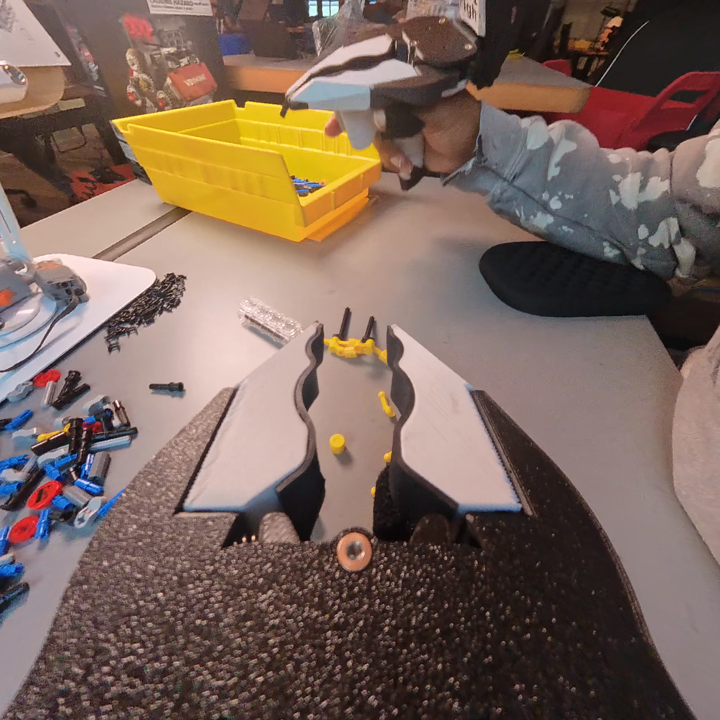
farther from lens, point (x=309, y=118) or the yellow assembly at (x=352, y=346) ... Point (x=309, y=118)
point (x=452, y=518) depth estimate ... 2.5 in
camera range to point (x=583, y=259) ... 13.4 in
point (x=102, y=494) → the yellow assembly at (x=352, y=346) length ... 7.4 in
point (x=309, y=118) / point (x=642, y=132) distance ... 32.3 in
